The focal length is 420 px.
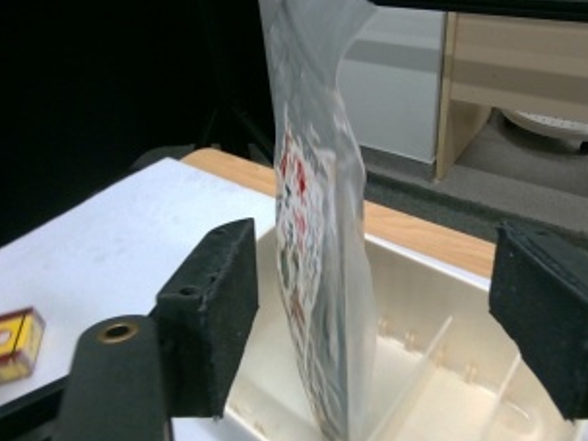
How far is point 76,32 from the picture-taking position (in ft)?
4.191

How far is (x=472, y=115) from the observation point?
1.610 metres

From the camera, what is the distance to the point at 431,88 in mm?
1337

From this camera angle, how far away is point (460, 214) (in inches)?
54.26

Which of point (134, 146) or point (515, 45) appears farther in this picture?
point (134, 146)

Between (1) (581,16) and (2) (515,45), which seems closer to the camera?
(1) (581,16)

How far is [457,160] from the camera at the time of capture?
1633 millimetres

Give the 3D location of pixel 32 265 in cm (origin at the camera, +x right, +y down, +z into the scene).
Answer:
(-27.9, 4.8, 48.4)

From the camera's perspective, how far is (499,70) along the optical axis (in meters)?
1.201

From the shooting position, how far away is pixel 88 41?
1.311 meters

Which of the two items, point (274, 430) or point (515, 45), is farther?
point (515, 45)

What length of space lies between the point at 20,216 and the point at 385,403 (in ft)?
4.669

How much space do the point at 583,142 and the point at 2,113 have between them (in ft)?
6.391

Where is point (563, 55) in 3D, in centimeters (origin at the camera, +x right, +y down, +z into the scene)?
(73.1, -44.8, 106.4)

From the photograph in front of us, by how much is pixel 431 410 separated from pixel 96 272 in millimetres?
356

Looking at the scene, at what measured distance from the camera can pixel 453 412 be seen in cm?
28.1

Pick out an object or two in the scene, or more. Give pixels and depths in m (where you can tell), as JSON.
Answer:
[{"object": "tray", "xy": [443, 377], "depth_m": 0.301}, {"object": "bag", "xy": [323, 230]}]

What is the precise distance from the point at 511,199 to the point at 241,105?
1.020 metres
